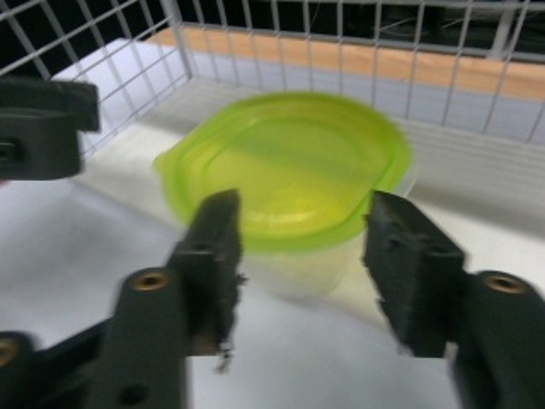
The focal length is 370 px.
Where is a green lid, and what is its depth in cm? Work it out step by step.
Location: (300, 149)
Edges: (169, 201), (404, 142)
Span in the image = sqrt((404 - 169)^2 + (201 - 142)^2) = 242 px
Actual span: about 10.5 cm
Distance = focal length * actual span / span in the image = 370 * 10.5 / 242 = 16.1 cm
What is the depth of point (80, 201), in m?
0.285
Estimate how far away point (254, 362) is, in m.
0.180
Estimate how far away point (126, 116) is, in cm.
35.6
